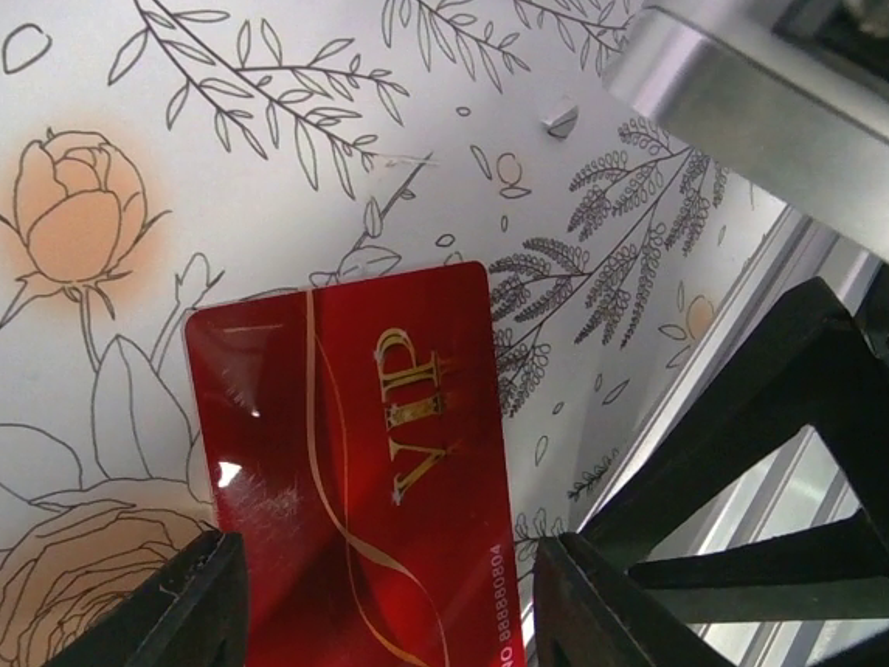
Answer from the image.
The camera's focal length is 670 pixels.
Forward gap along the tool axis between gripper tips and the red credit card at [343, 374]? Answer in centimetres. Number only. 2.1
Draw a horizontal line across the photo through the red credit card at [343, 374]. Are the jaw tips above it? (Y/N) N
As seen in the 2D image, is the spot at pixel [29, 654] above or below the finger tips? below
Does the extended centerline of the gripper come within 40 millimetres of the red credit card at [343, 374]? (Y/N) Y
